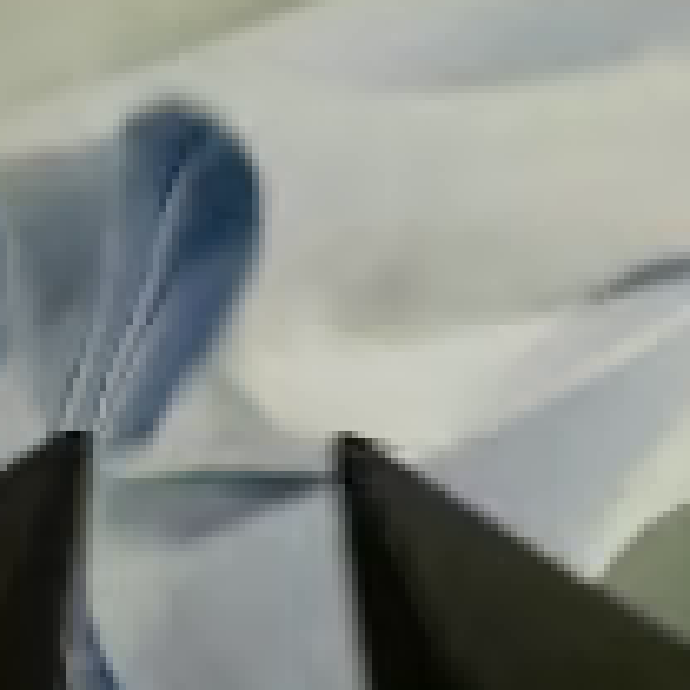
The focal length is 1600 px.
<question>In terms of distance to the camera, which is greater: pixel (16, 248) or pixel (308, 82)?
1: pixel (16, 248) 2: pixel (308, 82)</question>
<answer>2: pixel (308, 82)</answer>
<question>Estimate the camera's range to pixel (3, 288).
1: 10.2 centimeters 2: 20.8 centimeters</question>
<answer>2: 20.8 centimeters</answer>
<question>Please report the distance between the lens and pixel (56, 242).
1: 46.6 centimeters 2: 9.7 centimeters 3: 21.2 centimeters 4: 102.3 centimeters</question>
<answer>3: 21.2 centimeters</answer>
<question>Need depth of pixel (16, 155) from the camera.
1: 20.2 centimeters 2: 12.4 centimeters</question>
<answer>1: 20.2 centimeters</answer>
<question>Is pixel (348, 49) nearer than 40 centimeters to the camera or not?
1: Yes 2: No</question>
<answer>1: Yes</answer>
